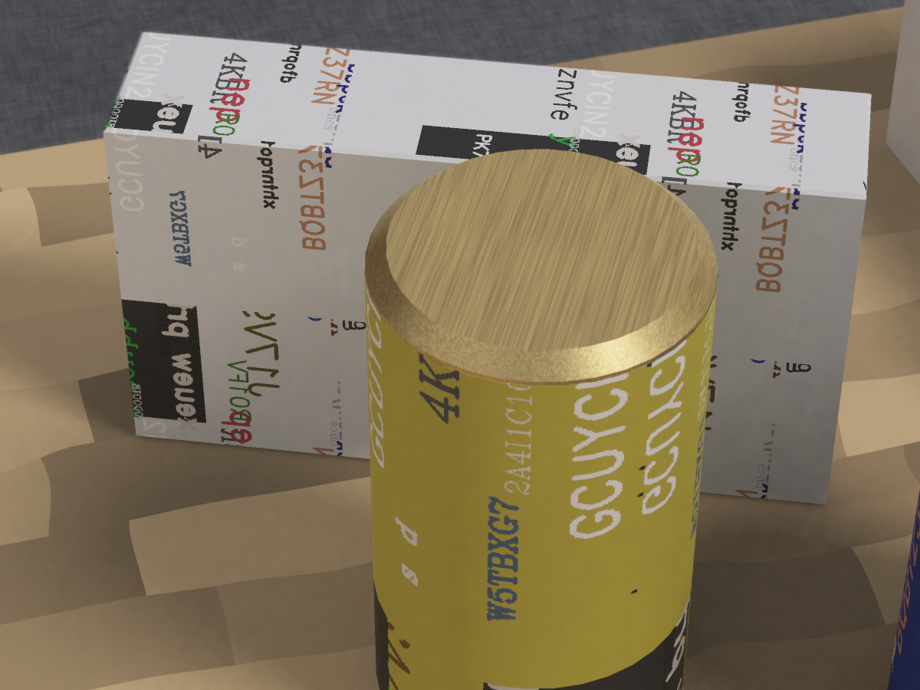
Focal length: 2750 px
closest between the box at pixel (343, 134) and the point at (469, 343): The point at (469, 343)
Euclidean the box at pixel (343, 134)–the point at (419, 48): 150.9 cm
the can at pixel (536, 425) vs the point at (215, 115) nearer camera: The can at pixel (536, 425)
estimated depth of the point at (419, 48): 208.3 cm
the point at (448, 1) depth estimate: 212.9 cm
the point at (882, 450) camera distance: 64.5 cm
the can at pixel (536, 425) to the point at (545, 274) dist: 2.9 cm
